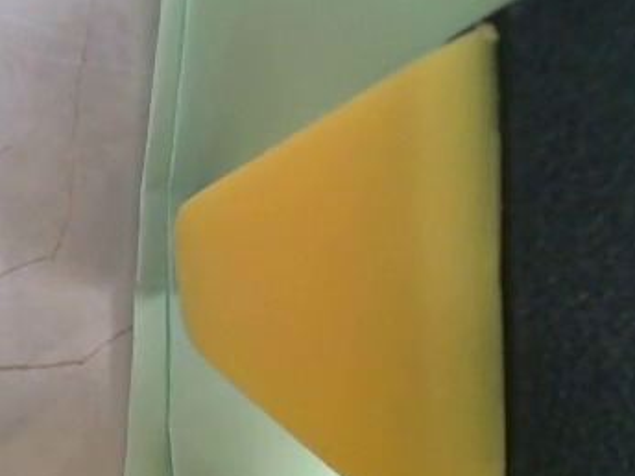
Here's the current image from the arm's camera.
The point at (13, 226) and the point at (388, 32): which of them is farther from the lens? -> the point at (388, 32)
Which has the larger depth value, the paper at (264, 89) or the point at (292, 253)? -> the paper at (264, 89)
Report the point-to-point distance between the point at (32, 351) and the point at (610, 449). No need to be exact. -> 6 centimeters
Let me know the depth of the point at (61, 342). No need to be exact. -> 8 centimeters
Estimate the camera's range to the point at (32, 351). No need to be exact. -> 7 centimeters
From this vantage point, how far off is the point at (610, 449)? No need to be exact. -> 4 centimeters
